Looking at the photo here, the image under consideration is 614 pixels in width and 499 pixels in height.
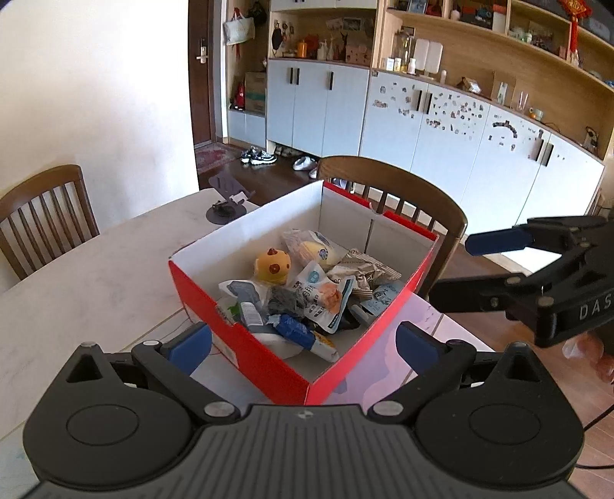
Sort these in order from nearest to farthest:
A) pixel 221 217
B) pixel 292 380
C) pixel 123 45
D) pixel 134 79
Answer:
pixel 292 380
pixel 221 217
pixel 123 45
pixel 134 79

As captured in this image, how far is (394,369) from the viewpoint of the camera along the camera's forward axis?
1.091 ft

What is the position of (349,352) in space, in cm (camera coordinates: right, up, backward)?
(3.8, -8.2, -23.3)

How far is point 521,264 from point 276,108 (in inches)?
93.27

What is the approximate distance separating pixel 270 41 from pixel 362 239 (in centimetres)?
244.0

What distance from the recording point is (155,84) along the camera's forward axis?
92.7 cm

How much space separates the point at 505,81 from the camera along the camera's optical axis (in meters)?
1.250

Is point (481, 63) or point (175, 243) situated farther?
point (481, 63)

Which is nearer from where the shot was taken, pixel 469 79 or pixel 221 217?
pixel 221 217

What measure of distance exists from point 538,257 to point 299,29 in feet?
9.028

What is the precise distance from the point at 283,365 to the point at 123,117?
118.2 cm

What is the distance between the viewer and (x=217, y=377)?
310 mm

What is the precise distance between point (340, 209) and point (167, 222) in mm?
347

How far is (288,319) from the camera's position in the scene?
314 millimetres

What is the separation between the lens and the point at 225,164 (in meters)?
2.563

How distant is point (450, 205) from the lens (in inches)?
25.21

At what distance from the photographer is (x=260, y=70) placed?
7.760ft

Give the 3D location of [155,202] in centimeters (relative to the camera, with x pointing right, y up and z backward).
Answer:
(-70.9, 25.4, -122.9)

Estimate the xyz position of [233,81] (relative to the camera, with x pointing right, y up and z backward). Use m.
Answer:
(-0.756, 1.844, -2.581)

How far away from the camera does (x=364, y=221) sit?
44.1 cm

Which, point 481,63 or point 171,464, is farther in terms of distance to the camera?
point 481,63

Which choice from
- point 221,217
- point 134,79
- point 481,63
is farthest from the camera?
point 481,63

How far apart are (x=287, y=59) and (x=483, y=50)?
1.546m
